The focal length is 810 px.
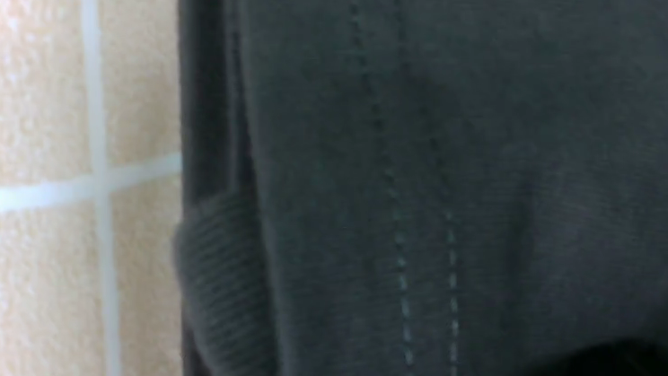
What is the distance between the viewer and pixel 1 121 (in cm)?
9.5

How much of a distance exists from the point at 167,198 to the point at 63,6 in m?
0.026

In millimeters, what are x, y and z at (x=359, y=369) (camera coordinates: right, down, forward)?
(3, 18, 81)

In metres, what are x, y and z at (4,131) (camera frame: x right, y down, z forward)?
(-0.039, -0.007, 0.096)

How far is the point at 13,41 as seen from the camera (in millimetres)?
95

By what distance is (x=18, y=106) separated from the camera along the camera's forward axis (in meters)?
0.096

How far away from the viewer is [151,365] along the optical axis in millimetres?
107

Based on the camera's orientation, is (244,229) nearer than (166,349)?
Yes

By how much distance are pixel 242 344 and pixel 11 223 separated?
1.42 inches

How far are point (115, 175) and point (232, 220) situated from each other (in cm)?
2.6

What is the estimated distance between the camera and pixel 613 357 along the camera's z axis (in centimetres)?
9.9

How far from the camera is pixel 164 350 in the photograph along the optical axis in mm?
107

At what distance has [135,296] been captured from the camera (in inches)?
4.13

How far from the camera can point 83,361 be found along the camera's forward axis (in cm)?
10.4

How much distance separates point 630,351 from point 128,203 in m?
0.065

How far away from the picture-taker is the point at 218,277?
0.268ft

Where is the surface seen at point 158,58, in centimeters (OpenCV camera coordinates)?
(-2.2, -1.6, 10.0)

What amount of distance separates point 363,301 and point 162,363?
39mm
